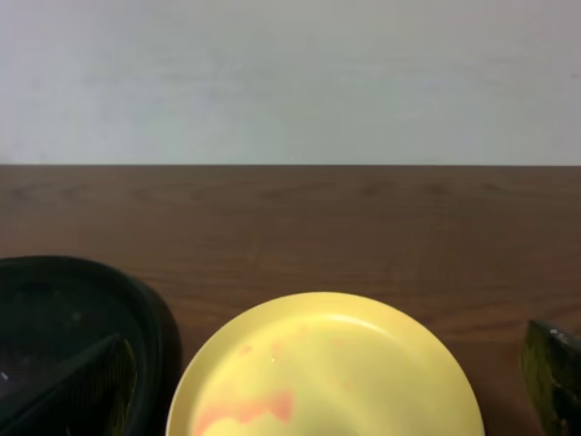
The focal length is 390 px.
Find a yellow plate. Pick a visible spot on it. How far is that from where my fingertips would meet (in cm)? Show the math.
Where the fingertips would meet: at (315, 360), depth ≈ 9.5 cm
Yellow plate: at (326, 368), depth ≈ 29.1 cm
Ahead = object depth - fingertip depth = 29.1 - 9.5 = 19.6 cm
Right of the fingertips ≈ 0.8 cm
Down from the fingertips ≈ 7.8 cm
Distance = √(ahead² + right² + down²) = √(19.6² + 0.8² + 7.8²) = 21.1 cm
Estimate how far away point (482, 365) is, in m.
0.295
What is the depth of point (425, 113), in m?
0.572
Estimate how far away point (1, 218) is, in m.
0.520
